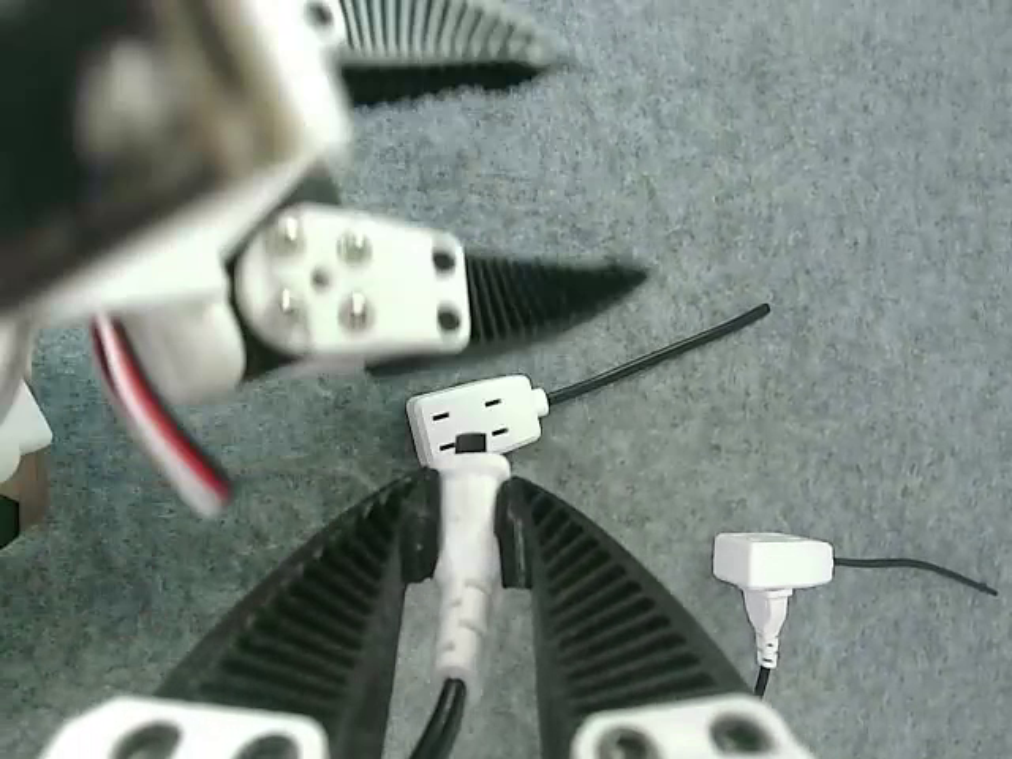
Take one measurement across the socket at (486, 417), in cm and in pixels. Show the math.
Physical size ≈ 5.8 cm
Opposite edges: (413, 436), (547, 403)
Size in pixels = √((547 - 413)² + (436 - 403)²) = 138 px
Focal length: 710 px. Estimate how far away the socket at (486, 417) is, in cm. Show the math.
Distance = focal length · physical size / size in pixels = 710 · 5.8 / 138 = 29.8 cm
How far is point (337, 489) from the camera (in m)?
0.280
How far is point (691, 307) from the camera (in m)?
0.332
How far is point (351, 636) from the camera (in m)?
0.090
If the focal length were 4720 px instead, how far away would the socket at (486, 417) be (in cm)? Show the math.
Distance = focal length · physical size / size in pixels = 4720 · 5.8 / 138 = 198.4 cm
